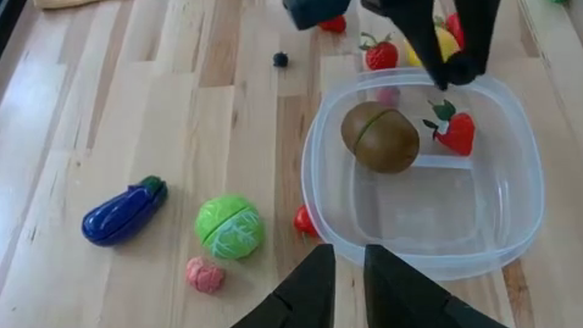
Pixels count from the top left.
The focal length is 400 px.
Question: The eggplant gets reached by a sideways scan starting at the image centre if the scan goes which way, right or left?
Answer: left

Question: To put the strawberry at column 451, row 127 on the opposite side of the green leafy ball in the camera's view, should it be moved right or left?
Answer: left

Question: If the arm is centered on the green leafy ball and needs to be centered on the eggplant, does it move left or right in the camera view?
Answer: left

